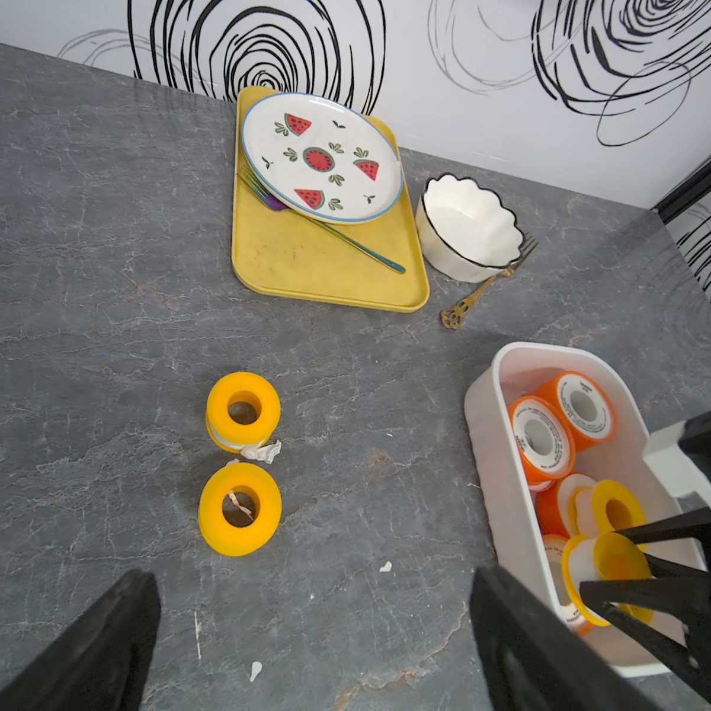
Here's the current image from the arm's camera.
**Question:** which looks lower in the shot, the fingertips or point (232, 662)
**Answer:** point (232, 662)

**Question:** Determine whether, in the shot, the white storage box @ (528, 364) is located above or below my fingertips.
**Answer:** above

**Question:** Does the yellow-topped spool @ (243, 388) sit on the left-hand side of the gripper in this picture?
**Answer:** yes

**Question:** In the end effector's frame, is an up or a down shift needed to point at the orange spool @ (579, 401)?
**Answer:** down

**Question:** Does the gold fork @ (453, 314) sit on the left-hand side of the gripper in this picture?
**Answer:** no

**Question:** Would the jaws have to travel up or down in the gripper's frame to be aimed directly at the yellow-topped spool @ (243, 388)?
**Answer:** down

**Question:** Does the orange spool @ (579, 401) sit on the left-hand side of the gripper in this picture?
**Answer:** no

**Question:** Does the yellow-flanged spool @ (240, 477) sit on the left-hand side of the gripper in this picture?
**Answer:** yes

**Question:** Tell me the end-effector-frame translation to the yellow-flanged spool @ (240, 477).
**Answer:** 5.3 cm left, 11.6 cm down, 16.1 cm forward

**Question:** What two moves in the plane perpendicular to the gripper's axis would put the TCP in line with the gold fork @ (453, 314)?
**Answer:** 16.2 cm right, 7.6 cm down

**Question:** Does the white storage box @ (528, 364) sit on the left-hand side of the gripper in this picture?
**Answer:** no

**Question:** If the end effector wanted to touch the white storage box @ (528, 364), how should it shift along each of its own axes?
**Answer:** 21.6 cm right, 9.6 cm down, 29.1 cm forward

